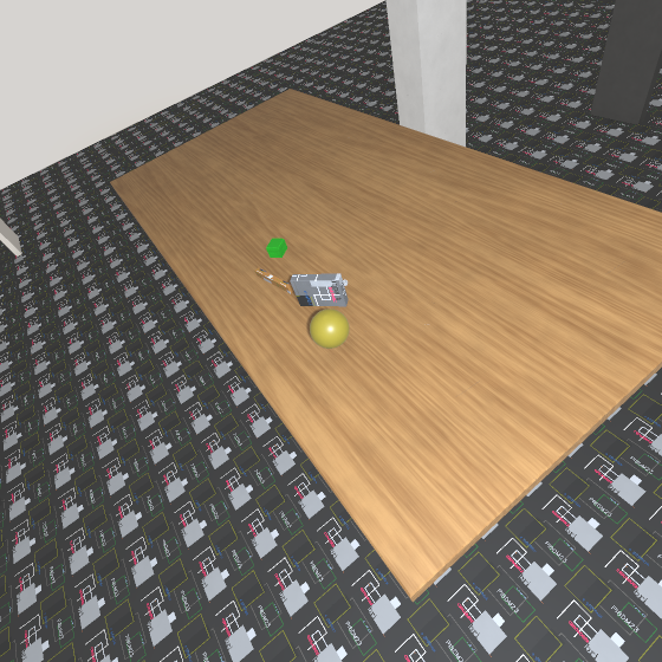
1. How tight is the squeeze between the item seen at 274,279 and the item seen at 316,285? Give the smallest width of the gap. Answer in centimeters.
3cm
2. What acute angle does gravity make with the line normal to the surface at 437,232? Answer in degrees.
0°
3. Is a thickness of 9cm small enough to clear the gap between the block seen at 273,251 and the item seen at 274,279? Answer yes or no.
No
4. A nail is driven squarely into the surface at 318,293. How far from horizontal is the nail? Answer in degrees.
0°
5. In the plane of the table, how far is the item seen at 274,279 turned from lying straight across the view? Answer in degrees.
43°
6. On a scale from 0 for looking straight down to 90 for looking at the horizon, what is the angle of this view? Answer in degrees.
42°
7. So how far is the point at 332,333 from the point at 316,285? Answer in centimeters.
10cm
